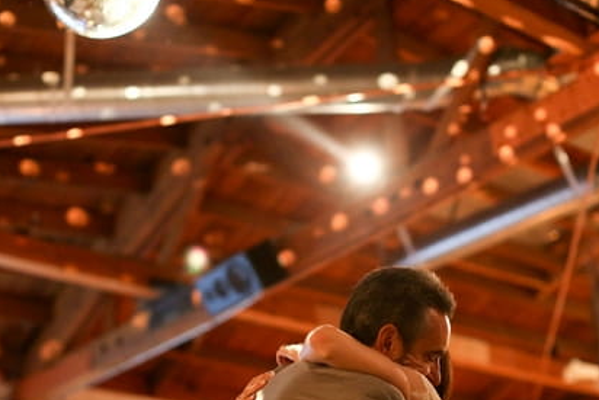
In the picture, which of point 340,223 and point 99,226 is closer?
point 340,223

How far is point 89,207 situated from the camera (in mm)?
6373

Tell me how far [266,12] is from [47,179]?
129cm

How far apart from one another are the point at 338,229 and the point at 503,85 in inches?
36.1

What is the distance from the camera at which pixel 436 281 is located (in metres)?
1.60

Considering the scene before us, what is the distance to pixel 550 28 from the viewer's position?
13.2ft

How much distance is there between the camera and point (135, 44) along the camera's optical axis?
523 centimetres

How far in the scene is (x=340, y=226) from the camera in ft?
16.5

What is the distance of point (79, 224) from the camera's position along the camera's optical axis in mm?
6290

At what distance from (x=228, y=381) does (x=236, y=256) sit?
7.46 ft

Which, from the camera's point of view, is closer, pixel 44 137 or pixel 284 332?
pixel 44 137

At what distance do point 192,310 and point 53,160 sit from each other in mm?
1040

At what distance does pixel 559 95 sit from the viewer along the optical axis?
166 inches

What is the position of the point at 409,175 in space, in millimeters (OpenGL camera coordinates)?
(401, 90, -4800)

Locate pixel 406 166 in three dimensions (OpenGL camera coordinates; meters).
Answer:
(0.41, 0.13, -5.03)

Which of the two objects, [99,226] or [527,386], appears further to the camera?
[527,386]

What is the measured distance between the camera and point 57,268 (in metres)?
5.43

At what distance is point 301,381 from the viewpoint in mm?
1511

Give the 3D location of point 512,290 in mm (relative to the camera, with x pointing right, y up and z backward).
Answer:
(1212, -513, -7493)

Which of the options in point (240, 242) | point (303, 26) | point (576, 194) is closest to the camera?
point (576, 194)

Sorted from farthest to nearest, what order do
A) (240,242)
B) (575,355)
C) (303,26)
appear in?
1. (575,355)
2. (240,242)
3. (303,26)

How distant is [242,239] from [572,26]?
2.87m

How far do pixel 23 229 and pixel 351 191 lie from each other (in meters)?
1.56
